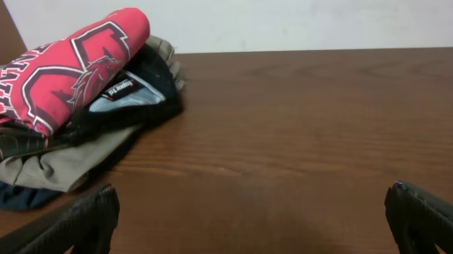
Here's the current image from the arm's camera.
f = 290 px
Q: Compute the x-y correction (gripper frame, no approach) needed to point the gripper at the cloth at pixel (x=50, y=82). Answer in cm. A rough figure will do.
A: Shift 20 cm left and 4 cm down.
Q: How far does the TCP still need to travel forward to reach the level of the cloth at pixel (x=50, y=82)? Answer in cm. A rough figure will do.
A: Around 19 cm to go.
